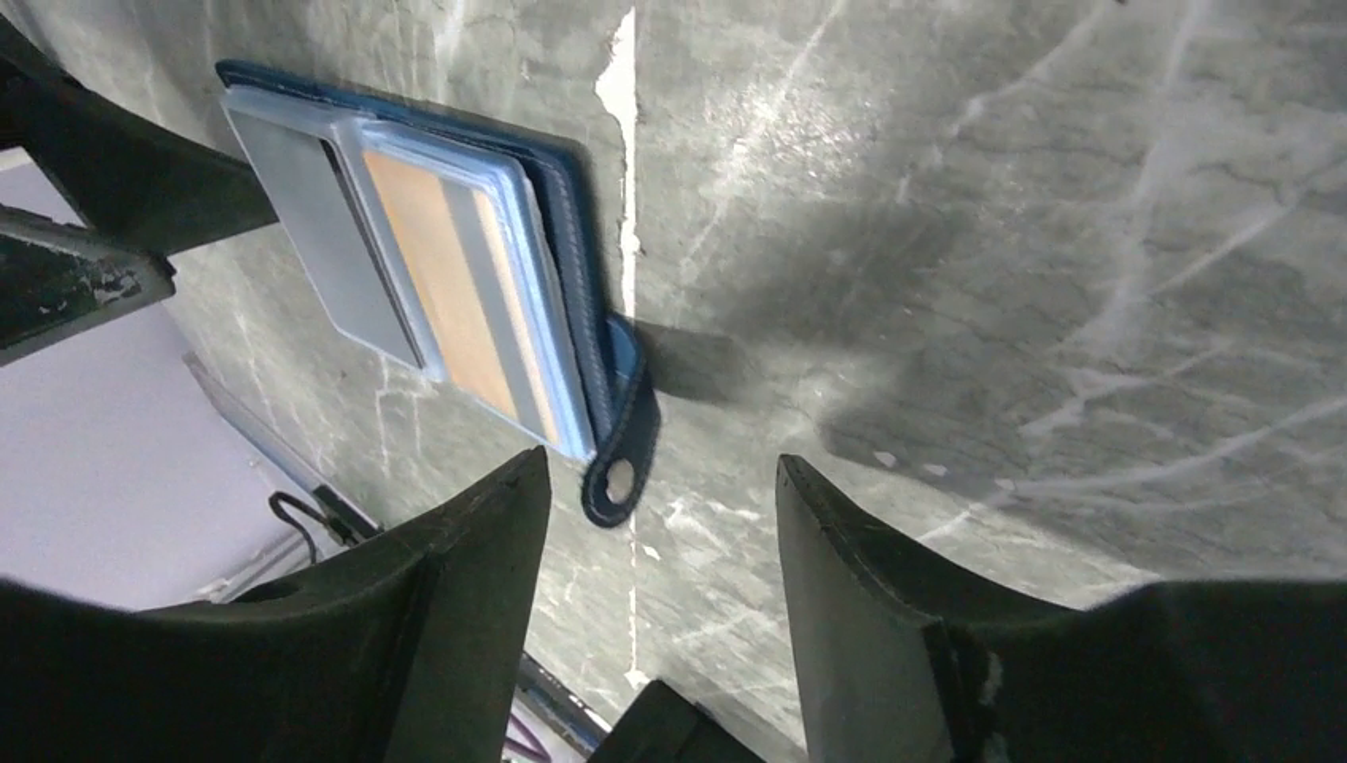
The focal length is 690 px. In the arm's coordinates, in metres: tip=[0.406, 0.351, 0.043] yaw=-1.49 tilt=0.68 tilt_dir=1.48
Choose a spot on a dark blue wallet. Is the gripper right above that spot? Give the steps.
Dark blue wallet: at (610, 358)
Going straight down, the gripper lands at: (733, 396)
Gap right in the picture ≈ -0.037 m
Gap up in the picture ≈ -0.005 m, after correcting for the viewing angle (in raw pixels, the point is above the landing spot)
Picture right, in the arm's axes = (cos(yaw), sin(yaw)) = (cos(-1.49), sin(-1.49)) = (0.081, -0.997)
Picture up, in the arm's axes = (-sin(yaw), cos(yaw)) = (0.997, 0.081)
Move = gap right × picture right + gap up × picture up = -0.037 × (0.081, -0.997) + (-0.005) × (0.997, 0.081) = (-0.008, 0.036) m
Goal = tip + move = (0.406, 0.351) + (-0.008, 0.036) = (0.398, 0.387) m
Distance to move = √((-0.008)² + 0.036²) = 0.037 m
Lined up (within 0.02 m)? 0.037 ≥ 0.02, so no
